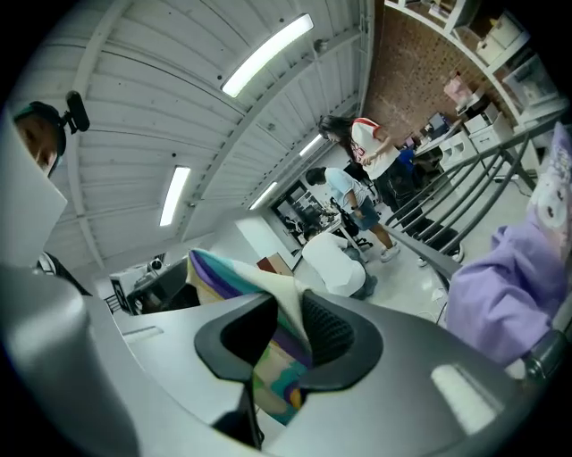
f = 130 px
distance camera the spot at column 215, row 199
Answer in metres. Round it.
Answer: Around 3.04 m.
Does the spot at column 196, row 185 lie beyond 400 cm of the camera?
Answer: No.
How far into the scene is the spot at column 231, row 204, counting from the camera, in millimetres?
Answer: Around 3881 mm.
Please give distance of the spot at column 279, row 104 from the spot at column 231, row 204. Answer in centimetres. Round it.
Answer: Around 293 cm.
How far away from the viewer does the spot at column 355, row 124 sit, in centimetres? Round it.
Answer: Around 79 cm.
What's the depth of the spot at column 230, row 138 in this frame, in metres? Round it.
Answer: Around 1.83 m.
